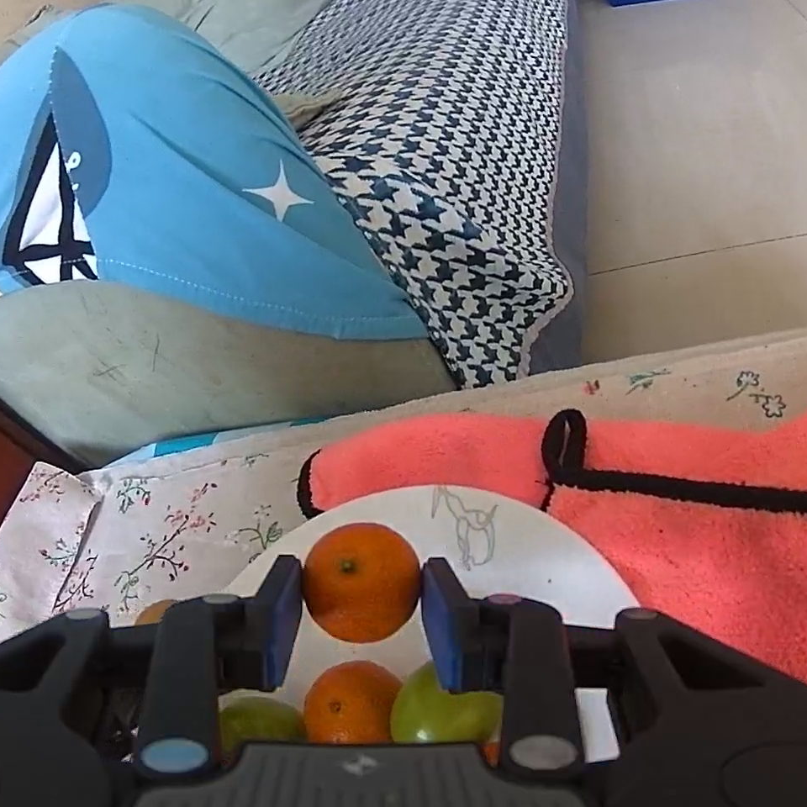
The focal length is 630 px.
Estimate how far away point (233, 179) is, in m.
0.25
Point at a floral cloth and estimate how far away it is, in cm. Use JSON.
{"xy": [177, 524], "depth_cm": 34.6}
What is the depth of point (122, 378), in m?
0.37
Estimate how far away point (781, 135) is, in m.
0.70
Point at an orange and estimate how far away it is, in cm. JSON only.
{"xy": [359, 577], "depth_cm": 13.1}
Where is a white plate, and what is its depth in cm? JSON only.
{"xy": [499, 543], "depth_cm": 19.4}
